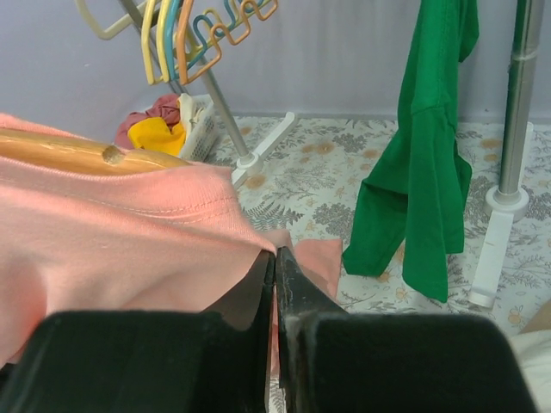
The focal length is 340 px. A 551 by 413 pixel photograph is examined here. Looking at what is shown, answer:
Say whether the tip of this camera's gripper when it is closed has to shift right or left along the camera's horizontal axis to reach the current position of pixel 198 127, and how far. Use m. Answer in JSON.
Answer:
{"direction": "left", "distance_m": 0.190}

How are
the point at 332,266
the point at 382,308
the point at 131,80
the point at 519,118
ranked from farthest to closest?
the point at 131,80
the point at 332,266
the point at 382,308
the point at 519,118

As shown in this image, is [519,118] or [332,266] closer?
[519,118]

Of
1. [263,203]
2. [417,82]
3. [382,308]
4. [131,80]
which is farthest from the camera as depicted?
[131,80]

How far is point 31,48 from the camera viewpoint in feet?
2.358

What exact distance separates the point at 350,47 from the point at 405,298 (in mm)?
516

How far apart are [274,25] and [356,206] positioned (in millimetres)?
451

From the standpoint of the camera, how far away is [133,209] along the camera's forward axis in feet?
0.540

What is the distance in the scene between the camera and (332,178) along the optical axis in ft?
2.261

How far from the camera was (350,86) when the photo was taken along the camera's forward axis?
76.6 centimetres

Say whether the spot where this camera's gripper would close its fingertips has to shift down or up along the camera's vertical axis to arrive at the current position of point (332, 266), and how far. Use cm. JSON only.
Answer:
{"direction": "down", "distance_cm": 7.2}

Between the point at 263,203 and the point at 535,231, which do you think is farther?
the point at 263,203

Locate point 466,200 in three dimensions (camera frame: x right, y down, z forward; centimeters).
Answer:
(30.9, -1.6, 55.1)

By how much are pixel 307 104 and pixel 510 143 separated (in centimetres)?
51.5

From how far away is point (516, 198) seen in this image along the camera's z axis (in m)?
0.495

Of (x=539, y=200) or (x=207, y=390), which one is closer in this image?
(x=207, y=390)

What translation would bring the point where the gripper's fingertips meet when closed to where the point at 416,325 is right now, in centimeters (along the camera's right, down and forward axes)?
(1.4, -0.7, -11.6)

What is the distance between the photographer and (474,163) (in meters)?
0.599

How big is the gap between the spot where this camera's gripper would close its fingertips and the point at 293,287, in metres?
0.052

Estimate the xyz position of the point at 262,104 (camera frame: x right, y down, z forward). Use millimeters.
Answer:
(-46, -296, 940)

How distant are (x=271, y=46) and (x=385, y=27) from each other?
0.267 meters

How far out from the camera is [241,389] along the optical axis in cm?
5.2

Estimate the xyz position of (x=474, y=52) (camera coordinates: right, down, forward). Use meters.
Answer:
(0.356, -0.288, 0.604)

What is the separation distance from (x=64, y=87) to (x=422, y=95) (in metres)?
0.848

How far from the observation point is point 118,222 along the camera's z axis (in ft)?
0.547

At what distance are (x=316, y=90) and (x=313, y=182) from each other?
0.264 m

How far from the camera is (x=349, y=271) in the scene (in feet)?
1.747
